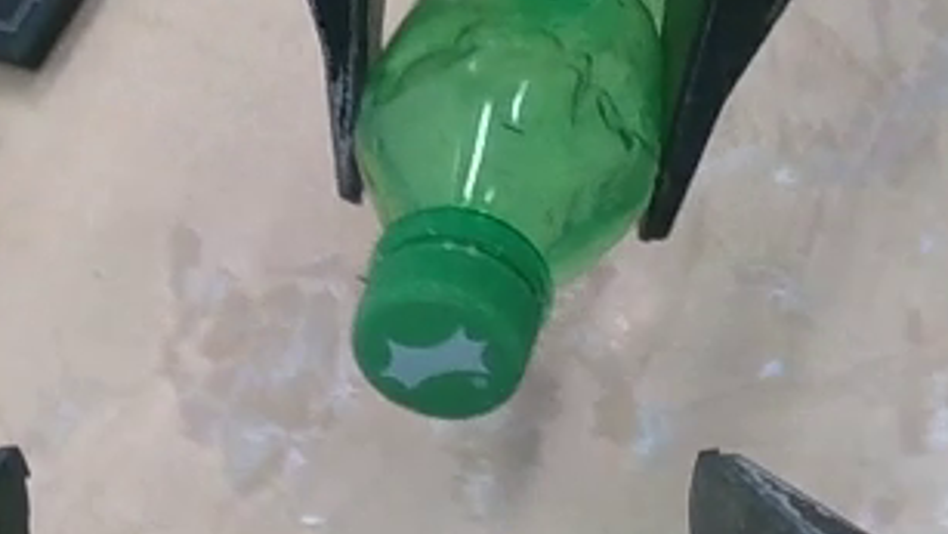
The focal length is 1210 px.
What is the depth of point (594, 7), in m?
0.238
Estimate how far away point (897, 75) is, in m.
0.442
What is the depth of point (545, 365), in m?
0.415
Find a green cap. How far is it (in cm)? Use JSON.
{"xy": [458, 291], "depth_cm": 18.7}
